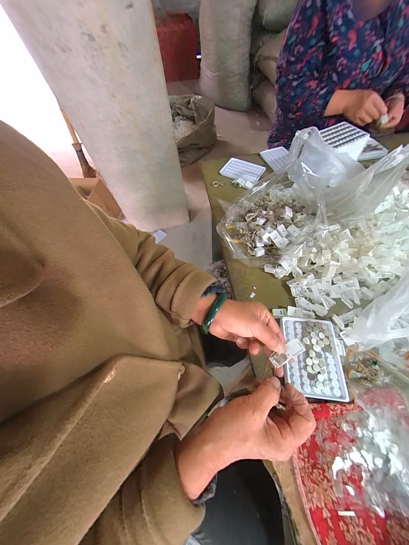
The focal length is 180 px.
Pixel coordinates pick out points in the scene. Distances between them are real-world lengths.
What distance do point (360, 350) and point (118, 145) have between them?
1125 mm

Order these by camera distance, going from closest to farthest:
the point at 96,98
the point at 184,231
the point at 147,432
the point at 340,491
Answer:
the point at 147,432 → the point at 340,491 → the point at 96,98 → the point at 184,231

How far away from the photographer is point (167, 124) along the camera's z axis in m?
0.812

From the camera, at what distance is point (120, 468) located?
15.8cm

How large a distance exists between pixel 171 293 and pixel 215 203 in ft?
1.162

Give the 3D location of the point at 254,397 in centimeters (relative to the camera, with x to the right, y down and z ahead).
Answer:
(5.9, 14.6, 20.8)

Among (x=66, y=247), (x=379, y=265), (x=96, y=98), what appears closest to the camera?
(x=66, y=247)

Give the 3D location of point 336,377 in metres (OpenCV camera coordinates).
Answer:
(0.226, 0.179, 0.304)

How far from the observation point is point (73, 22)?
51.0 centimetres

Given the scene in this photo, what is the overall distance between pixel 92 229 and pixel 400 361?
1.706 feet

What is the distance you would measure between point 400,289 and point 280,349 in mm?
206

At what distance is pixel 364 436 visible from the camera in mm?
268

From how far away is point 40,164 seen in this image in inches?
6.17

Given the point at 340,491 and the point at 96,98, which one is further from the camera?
the point at 96,98

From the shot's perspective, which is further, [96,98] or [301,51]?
[96,98]

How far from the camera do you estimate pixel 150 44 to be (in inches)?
22.32

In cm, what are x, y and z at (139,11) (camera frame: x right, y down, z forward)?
(-18.2, -73.6, 50.2)

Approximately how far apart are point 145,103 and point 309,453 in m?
1.124

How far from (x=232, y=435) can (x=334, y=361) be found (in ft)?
0.769

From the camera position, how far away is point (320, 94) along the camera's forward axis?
0.637m

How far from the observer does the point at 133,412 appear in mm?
184

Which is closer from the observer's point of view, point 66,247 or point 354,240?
point 66,247

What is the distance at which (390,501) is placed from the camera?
0.239 m
